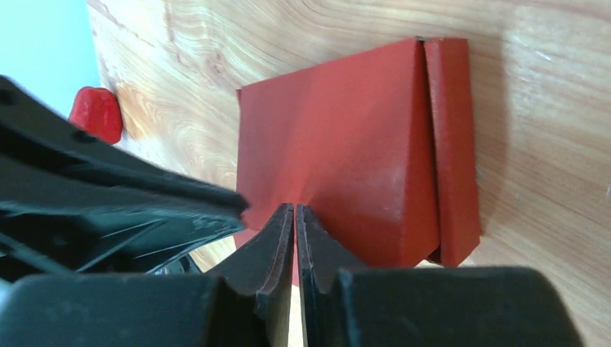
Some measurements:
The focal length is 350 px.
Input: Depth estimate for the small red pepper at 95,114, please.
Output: 51.1 cm
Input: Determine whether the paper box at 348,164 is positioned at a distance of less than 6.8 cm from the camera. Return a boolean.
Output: false
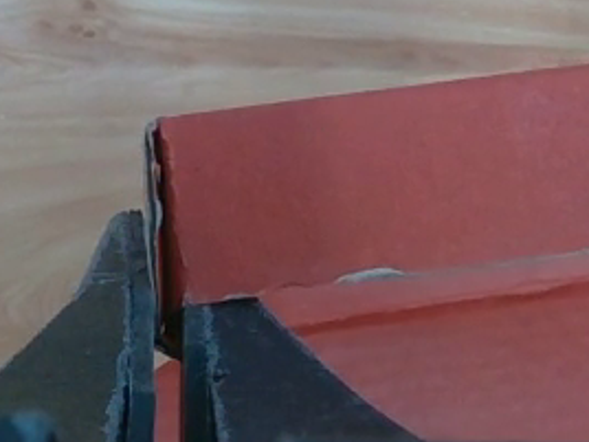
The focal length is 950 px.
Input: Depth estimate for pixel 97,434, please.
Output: 7.1 cm
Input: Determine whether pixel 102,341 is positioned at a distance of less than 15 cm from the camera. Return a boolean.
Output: true
